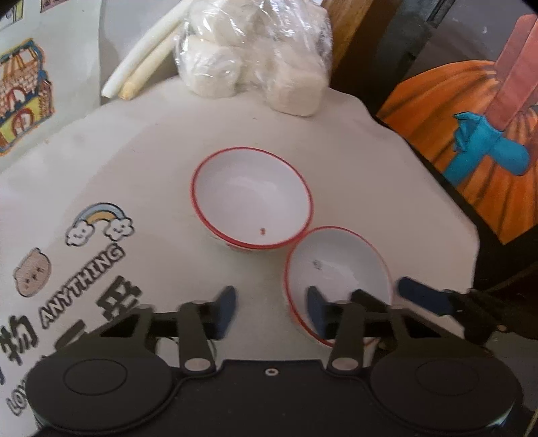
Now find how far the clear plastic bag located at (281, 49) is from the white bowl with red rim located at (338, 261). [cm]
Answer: Best guess: 22.8 cm.
